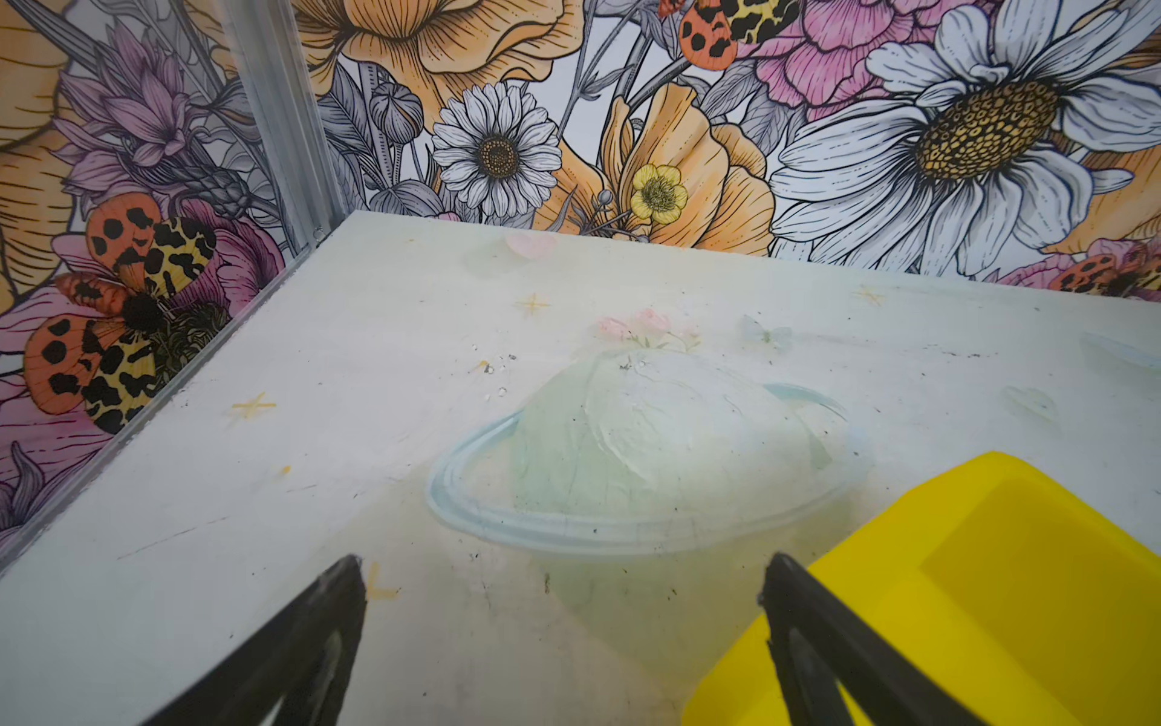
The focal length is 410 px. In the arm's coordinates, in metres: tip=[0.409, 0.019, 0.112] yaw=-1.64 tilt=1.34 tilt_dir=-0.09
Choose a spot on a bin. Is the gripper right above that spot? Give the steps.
Bin: at (1005, 566)
Going straight down, the gripper lands at: (543, 709)
Offset right in the image ≈ 0.192 m
Offset up in the image ≈ 0.036 m
Image right, in the arm's axes = (cos(yaw), sin(yaw)) = (cos(-1.64), sin(-1.64)) = (-0.069, -0.998)
Image up, in the arm's axes = (-sin(yaw), cos(yaw)) = (0.998, -0.069)
Move = offset right · image right + offset up · image up = 0.192 · (-0.069, -0.998) + 0.036 · (0.998, -0.069) = (0.023, -0.194) m
Target = tip + move = (0.409, 0.019) + (0.023, -0.194) = (0.432, -0.175) m
Length of the move = √(0.023² + (-0.194)²) = 0.195 m
Lined up (within 0.02 m)? 0.195 ≥ 0.02, so no
